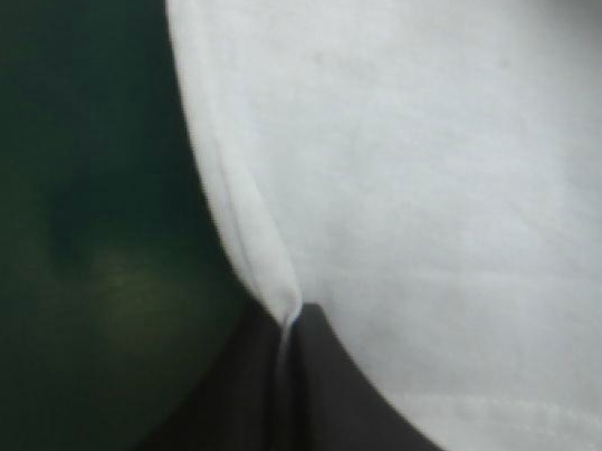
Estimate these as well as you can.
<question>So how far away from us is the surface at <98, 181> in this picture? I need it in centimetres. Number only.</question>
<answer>10.6</answer>
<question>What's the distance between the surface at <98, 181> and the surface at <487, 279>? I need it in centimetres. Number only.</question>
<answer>8.1</answer>
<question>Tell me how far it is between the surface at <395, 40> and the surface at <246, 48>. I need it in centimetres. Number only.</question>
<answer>3.0</answer>
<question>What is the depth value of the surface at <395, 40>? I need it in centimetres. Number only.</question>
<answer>10.9</answer>
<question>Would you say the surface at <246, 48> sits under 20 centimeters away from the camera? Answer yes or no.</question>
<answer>yes</answer>
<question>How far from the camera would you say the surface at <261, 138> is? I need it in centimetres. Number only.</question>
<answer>11.1</answer>
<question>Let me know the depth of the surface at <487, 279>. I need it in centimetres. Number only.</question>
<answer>11.7</answer>
